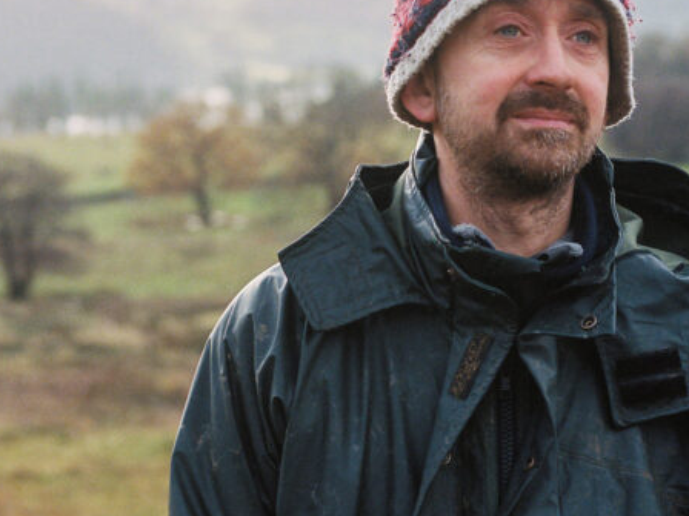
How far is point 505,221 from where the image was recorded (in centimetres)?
276

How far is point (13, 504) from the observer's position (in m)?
27.9

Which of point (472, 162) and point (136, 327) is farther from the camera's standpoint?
point (136, 327)

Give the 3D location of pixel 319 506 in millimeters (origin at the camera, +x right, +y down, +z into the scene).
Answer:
(-55, 568, 2587)

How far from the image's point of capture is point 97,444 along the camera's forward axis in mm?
33051

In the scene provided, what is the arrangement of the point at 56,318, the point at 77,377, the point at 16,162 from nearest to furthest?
the point at 77,377, the point at 56,318, the point at 16,162

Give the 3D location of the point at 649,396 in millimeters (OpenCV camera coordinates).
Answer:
(708, 324, 2541)

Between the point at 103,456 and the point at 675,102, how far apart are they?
48122 mm

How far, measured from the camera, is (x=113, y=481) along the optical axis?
29.0 meters

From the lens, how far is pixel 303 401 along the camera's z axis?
8.52ft

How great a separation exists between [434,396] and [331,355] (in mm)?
259

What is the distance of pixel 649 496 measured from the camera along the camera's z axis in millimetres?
2524

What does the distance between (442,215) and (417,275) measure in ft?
0.70

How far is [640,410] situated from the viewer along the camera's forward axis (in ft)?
8.33

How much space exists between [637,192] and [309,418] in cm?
120

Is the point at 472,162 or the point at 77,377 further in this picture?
the point at 77,377

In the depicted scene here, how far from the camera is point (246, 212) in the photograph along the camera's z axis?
213 ft

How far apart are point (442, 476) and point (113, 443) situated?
31479mm

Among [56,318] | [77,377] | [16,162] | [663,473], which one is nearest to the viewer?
[663,473]

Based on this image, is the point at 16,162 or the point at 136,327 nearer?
the point at 136,327

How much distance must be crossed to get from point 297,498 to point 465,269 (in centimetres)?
66

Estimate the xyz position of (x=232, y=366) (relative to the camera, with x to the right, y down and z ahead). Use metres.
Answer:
(-0.26, 0.26, 2.70)

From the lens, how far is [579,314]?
8.52 feet
